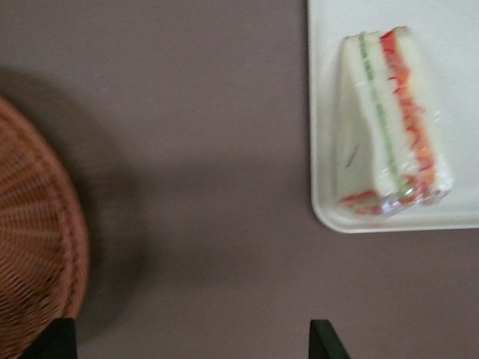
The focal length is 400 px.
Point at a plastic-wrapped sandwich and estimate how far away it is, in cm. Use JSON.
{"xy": [392, 168], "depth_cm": 24.6}
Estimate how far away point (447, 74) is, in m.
0.317
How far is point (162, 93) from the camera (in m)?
0.343
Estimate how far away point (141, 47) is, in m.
0.335
